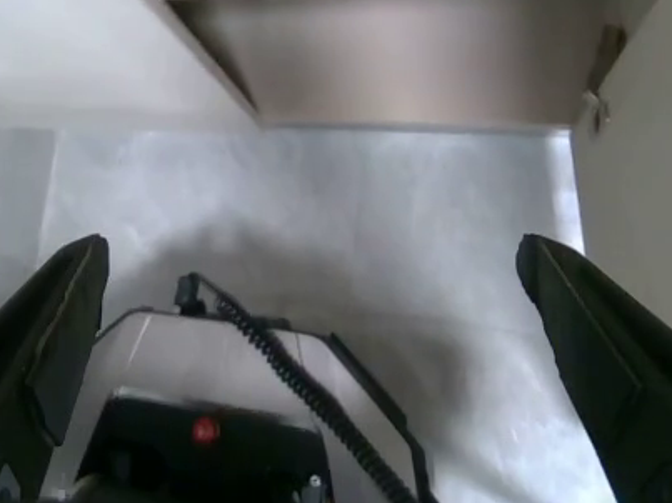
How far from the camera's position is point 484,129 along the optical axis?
69.3 cm

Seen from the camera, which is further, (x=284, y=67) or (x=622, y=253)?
(x=284, y=67)

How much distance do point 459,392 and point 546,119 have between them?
37.1cm

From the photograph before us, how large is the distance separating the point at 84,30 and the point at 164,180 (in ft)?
1.476

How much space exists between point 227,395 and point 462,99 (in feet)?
1.472

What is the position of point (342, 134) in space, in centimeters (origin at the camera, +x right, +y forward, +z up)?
(0.7, 81.8, 17.5)

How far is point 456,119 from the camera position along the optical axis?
68.2cm

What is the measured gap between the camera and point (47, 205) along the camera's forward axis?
2.982 feet

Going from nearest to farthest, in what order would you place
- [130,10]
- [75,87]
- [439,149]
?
[130,10]
[75,87]
[439,149]

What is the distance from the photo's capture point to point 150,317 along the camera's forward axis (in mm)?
613

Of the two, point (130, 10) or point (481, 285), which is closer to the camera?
point (130, 10)

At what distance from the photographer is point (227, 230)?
85.5 centimetres

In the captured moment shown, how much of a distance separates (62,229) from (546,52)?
0.803 metres

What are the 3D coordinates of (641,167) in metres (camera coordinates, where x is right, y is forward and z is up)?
(0.237, 0.453, 0.066)

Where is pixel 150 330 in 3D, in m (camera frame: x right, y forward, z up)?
(-0.214, 0.605, -0.091)

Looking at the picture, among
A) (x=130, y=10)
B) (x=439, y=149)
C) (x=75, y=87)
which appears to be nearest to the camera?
(x=130, y=10)

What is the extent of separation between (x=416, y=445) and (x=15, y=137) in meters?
0.745

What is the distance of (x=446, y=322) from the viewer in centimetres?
77.3

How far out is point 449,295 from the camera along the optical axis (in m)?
0.776

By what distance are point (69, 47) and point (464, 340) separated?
0.596 metres

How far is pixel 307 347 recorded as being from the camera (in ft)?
1.895

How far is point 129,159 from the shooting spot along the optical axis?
2.951ft

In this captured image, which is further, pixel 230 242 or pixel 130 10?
pixel 230 242
